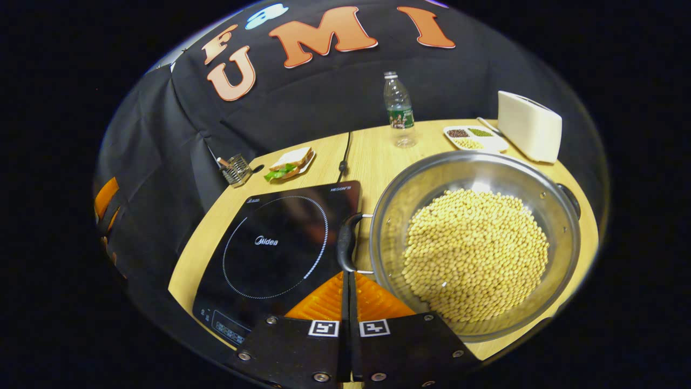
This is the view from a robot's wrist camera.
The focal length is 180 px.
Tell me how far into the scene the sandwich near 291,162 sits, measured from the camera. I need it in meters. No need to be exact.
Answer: 0.42
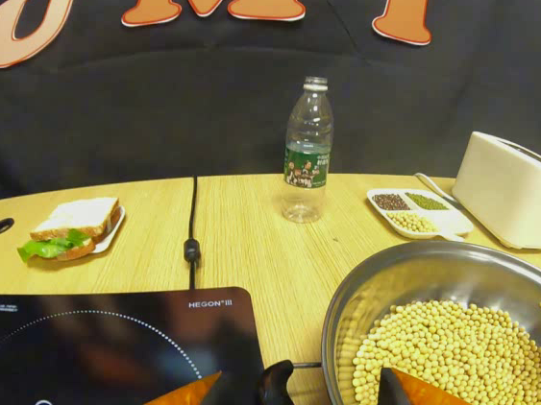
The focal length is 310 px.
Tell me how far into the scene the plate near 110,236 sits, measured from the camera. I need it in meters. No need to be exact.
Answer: 0.40
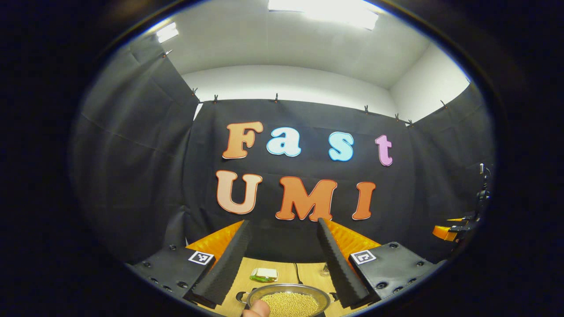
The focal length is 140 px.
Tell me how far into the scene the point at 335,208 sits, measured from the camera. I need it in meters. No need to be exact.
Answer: 0.78
